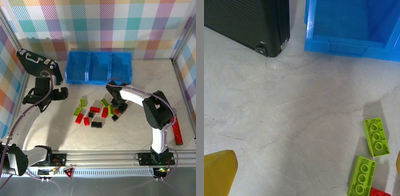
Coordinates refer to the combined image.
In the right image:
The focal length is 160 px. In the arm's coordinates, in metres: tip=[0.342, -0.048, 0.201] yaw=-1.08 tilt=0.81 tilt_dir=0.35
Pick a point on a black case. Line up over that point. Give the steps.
Black case: pixel (248, 24)
Spot straight below the gripper: (299, 157)
Error right in the image ≈ -0.081 m
Error up in the image ≈ 0.173 m
Image right, in the arm's axes = (cos(yaw), sin(yaw)) = (cos(-1.08), sin(-1.08)) = (0.471, -0.882)
Image up, in the arm's axes = (-sin(yaw), cos(yaw)) = (0.882, 0.471)
Move = error right · image right + error up · image up = -0.081 · (0.471, -0.882) + 0.173 · (0.882, 0.471) = (0.114, 0.153) m
New position = tip + move = (0.342, -0.048) + (0.114, 0.153) = (0.456, 0.105) m
Distance to move = √(0.114² + 0.153²) = 0.191 m
Lined up before the move (within 0.02 m)? 0.191 ≥ 0.02, so no
